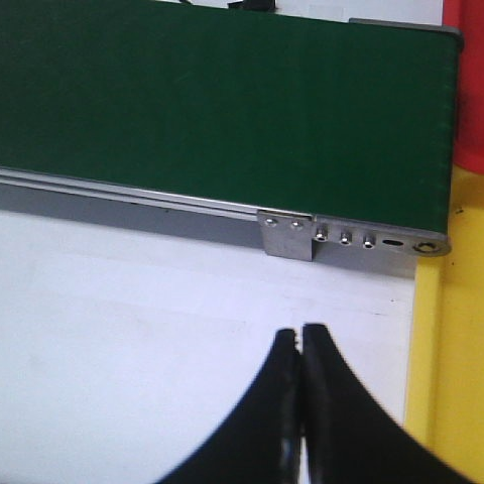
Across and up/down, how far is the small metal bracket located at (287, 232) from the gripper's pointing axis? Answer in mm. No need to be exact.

Left: 10 mm and down: 37 mm

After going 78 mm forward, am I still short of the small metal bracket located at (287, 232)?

Yes

